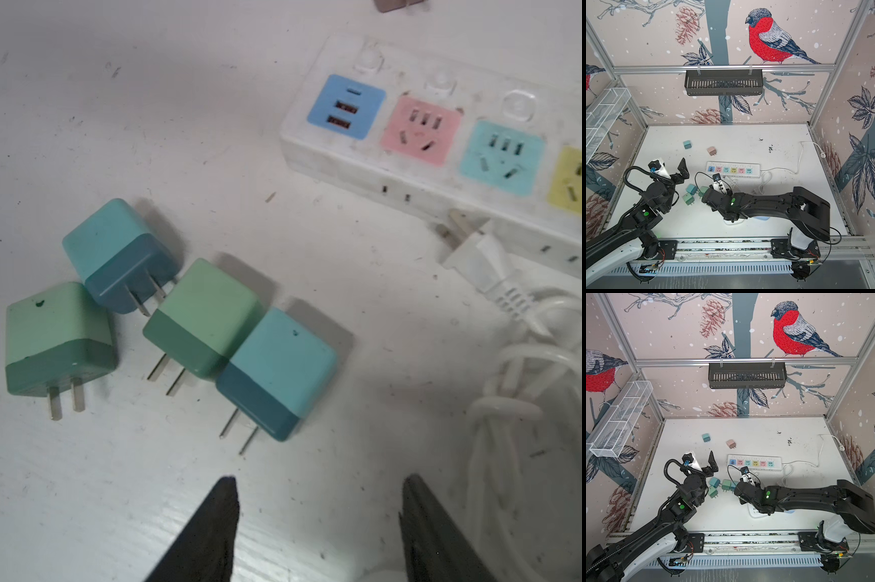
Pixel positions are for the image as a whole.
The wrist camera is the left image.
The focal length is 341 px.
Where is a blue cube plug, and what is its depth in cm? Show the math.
Location: (282, 367)
Edges: (241, 345), (315, 403)
Size in the image = sqrt((315 - 241)^2 + (403 - 345)^2) = 94 px
Real size: about 4.2 cm
Distance = focal length * real size / size in the image = 341 * 4.2 / 94 = 15.2 cm
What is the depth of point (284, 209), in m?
0.205
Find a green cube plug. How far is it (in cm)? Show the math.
Location: (203, 314)
Edges: (169, 293), (239, 346)
Size in the image = sqrt((239 - 169)^2 + (346 - 293)^2) = 88 px
Real size: about 4.3 cm
Distance = focal length * real size / size in the image = 341 * 4.3 / 88 = 16.7 cm
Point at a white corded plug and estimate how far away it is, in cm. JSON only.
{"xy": [473, 251], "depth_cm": 16.3}
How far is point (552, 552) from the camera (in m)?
0.147
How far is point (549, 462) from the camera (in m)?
0.157
